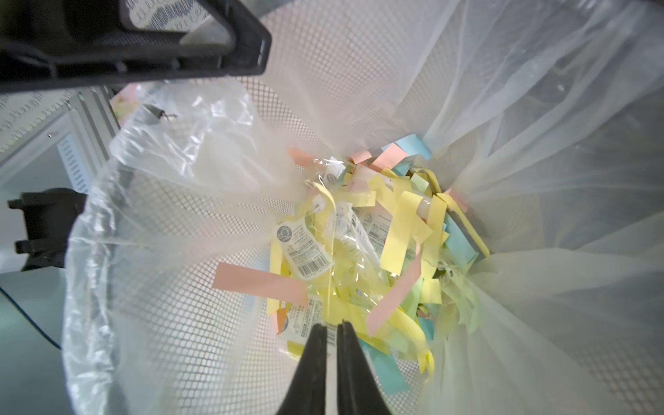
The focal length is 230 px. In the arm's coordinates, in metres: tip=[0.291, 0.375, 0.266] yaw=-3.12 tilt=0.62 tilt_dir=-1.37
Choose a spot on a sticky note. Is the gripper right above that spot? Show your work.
Sticky note: at (388, 374)
Going straight down, the gripper lands at: (346, 285)
Offset right in the image: about 0.035 m
Offset up in the image: about -0.064 m
Image right, in the arm's axes = (cos(yaw), sin(yaw)) = (cos(-3.12), sin(-3.12)) = (-1.000, -0.022)
Image up, in the arm's axes = (-sin(yaw), cos(yaw)) = (0.022, -1.000)
Move = offset right * image right + offset up * image up = 0.035 * (-1.000, -0.022) + (-0.064) * (0.022, -1.000) = (-0.036, 0.063) m
Goal = tip + move = (0.291, 0.375) + (-0.036, 0.063) = (0.255, 0.438) m
Distance to move = sqrt((-0.036)^2 + 0.063^2) = 0.073 m
Lined up (within 0.02 m)? 0.073 >= 0.02, so no
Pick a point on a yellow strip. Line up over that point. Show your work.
Yellow strip: at (397, 239)
Going straight down, the gripper lands at: (346, 285)
Offset right in the image: about 0.046 m
Offset up in the image: about 0.036 m
Image right, in the arm's axes = (cos(yaw), sin(yaw)) = (cos(-3.12), sin(-3.12)) = (-1.000, -0.022)
Image up, in the arm's axes = (-sin(yaw), cos(yaw)) = (0.022, -1.000)
Move = offset right * image right + offset up * image up = 0.046 * (-1.000, -0.022) + 0.036 * (0.022, -1.000) = (-0.045, -0.037) m
Goal = tip + move = (0.291, 0.375) + (-0.045, -0.037) = (0.246, 0.338) m
Distance to move = sqrt((-0.045)^2 + (-0.037)^2) = 0.058 m
Lined up before moving (within 0.02 m)? 0.058 >= 0.02, so no
